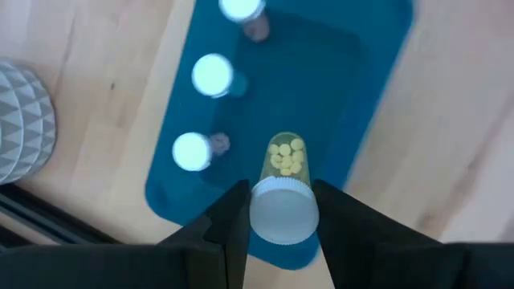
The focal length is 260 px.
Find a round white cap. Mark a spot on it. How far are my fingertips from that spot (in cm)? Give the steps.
Where the fingertips would meet: at (283, 193), depth ≈ 11.0 cm
Round white cap: at (213, 71), depth ≈ 16.7 cm
Forward = object depth − fingertip depth = 16.7 − 11.0 = 5.7 cm
Right of the fingertips ≈ -3.9 cm
Down from the fingertips ≈ -6.8 cm
Total distance = √(forward² + right² + down²) = √(5.7² + (-3.9)² + (-6.8)²) = 9.7 cm
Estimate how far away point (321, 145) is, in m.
0.22
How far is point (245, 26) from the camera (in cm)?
18.0
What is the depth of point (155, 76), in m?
0.24
